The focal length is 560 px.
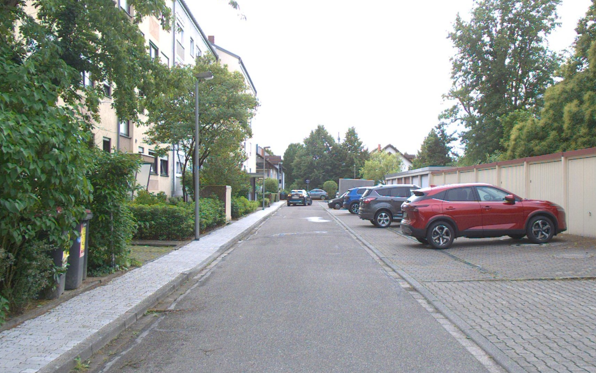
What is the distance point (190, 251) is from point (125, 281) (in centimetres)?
448

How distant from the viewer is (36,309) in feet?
21.2

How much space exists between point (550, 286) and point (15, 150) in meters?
7.59

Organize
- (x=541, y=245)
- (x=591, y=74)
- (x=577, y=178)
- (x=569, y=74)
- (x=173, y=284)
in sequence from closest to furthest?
(x=173, y=284) → (x=541, y=245) → (x=577, y=178) → (x=591, y=74) → (x=569, y=74)

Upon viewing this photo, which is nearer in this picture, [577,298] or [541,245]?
[577,298]

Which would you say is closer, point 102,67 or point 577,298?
point 577,298

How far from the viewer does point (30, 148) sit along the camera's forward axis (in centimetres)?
566

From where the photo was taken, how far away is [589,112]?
21102 mm

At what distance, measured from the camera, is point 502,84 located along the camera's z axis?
50172 millimetres

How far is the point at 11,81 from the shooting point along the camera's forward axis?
6.05 meters

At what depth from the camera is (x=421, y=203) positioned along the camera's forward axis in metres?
14.7

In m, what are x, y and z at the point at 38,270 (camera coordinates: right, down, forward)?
(-2.98, 0.92, 6.47)

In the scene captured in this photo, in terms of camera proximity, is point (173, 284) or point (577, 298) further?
point (173, 284)

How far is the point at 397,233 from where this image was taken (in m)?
19.5

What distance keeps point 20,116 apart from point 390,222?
1870 centimetres

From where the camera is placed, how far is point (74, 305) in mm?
6964

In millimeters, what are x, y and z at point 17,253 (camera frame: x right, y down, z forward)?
(-2958, 670, 5945)

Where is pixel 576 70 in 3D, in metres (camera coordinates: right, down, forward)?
(14.30, -5.66, 28.27)

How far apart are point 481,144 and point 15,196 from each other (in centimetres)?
4954

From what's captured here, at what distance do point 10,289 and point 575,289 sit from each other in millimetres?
7666

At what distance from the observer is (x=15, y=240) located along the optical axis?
5.84 meters

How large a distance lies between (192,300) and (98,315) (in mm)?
1540

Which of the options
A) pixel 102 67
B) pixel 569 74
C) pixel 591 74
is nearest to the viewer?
pixel 102 67
